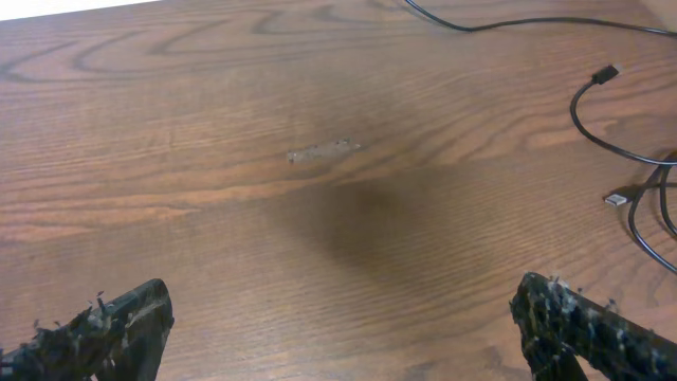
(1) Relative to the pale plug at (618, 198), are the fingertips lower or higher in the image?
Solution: Lower
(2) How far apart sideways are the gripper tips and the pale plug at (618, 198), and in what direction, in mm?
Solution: 290 mm right
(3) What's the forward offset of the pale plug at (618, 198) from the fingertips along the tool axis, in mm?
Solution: Approx. 245 mm
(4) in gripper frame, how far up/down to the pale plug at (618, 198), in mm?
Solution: 83 mm down
